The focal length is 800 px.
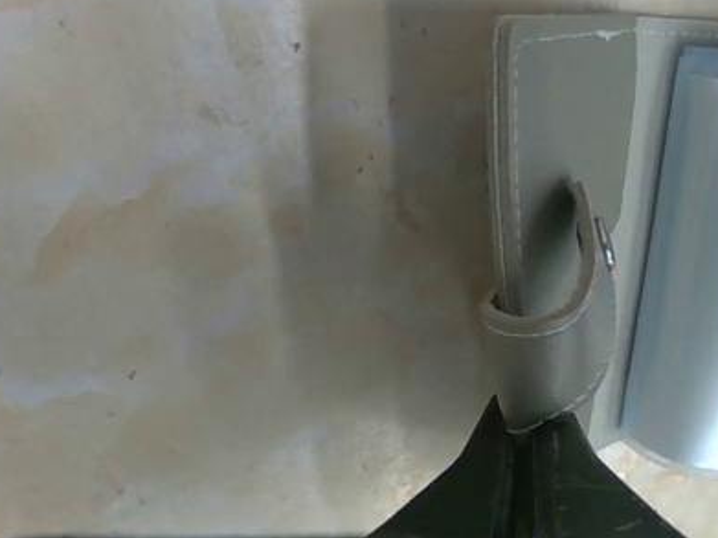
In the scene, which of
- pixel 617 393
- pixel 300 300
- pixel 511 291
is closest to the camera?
pixel 511 291

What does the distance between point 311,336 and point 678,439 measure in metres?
0.092

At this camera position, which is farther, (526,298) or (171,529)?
(171,529)

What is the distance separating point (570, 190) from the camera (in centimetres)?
13.5

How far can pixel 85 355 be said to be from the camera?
133 mm

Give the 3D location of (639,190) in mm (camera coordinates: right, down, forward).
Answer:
(61, -17, 165)

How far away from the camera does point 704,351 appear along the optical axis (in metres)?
0.166

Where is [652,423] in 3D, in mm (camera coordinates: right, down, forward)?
(70, 37, 180)

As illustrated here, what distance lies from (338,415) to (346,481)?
0.016 metres

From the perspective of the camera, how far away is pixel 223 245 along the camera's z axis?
0.447 feet

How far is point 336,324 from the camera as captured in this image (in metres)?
0.151

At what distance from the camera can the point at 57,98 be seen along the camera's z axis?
4.72 inches

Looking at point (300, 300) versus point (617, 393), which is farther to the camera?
point (617, 393)

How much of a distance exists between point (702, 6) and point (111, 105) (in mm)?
118

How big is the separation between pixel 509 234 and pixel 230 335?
2.05 inches

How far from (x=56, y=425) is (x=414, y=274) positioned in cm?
6.5

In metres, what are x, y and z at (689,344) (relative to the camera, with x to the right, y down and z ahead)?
(0.074, 0.017, 0.168)

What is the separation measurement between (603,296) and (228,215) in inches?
2.42

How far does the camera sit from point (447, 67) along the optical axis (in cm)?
14.2

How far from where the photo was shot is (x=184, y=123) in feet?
0.419

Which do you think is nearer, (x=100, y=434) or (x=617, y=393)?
(x=100, y=434)

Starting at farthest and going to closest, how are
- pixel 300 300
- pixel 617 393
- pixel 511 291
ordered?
pixel 617 393 → pixel 300 300 → pixel 511 291

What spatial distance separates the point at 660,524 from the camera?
0.261 ft
